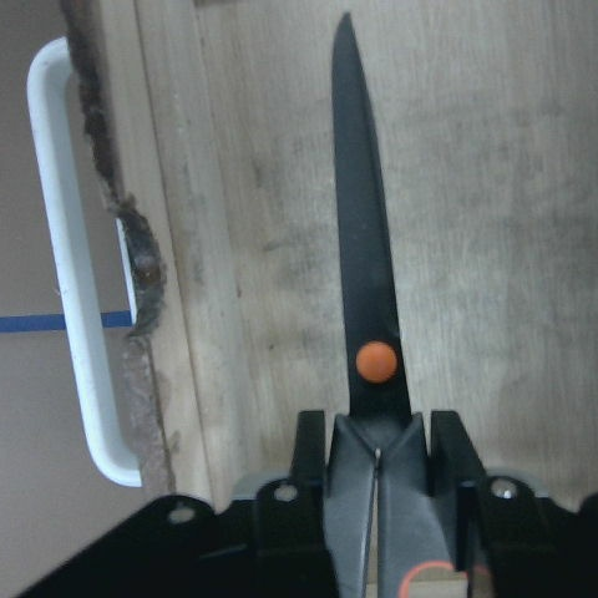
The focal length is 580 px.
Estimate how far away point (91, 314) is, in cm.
22.1
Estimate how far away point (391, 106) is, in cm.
23.6
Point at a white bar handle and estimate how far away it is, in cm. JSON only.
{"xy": [50, 69], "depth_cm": 20.6}
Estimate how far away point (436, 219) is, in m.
0.24
